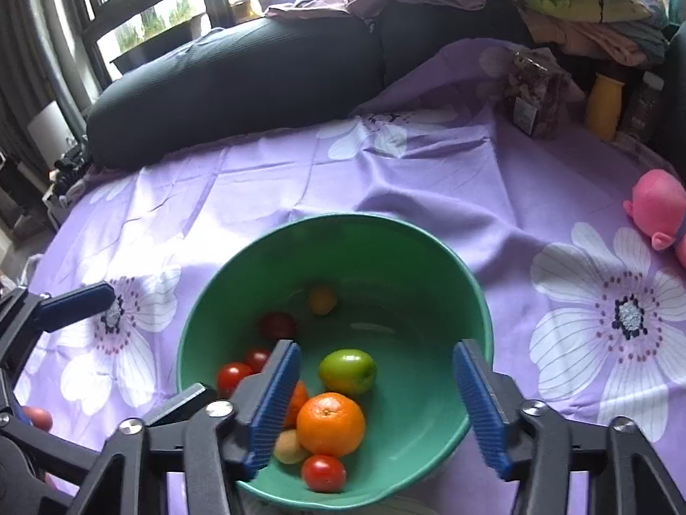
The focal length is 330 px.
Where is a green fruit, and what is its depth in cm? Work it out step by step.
Location: (347, 372)
Opposite edges: (318, 372), (376, 372)
Span in pixels = 376 - 318 = 58 px
Physical span ~ 4.1 cm
Distance = focal length * physical span / span in pixels = 330 * 4.1 / 58 = 23.3 cm
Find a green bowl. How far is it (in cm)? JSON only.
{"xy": [408, 298], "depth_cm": 25.6}
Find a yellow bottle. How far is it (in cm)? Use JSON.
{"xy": [607, 93], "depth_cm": 40.2}
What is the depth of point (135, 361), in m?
0.263
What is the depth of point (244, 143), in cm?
51.1
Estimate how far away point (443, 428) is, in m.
0.176
